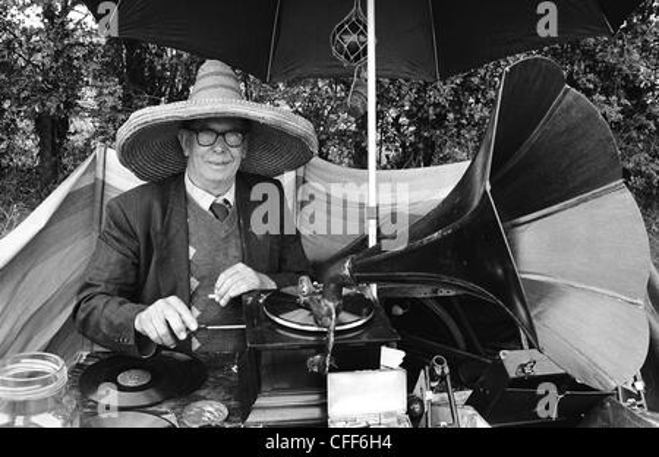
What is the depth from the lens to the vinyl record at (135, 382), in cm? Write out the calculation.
Edges: (78, 385), (207, 374)
True size parallel to the image plane ≈ 34.3 cm
Size in pixels = √((207 − 78)² + (385 − 374)²) = 129 px
Focal length ≈ 640 px
Depth = focal length × true size / size in pixels = 640 × 34.3 / 129 = 170.2 cm
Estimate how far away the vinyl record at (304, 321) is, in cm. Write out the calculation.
Edges: (264, 311), (373, 313)
True size parallel to the image plane ≈ 27.8 cm
Size in pixels = √((373 − 264)² + (313 − 311)²) = 109 px
Depth = focal length × true size / size in pixels = 640 × 27.8 / 109 = 163.2 cm
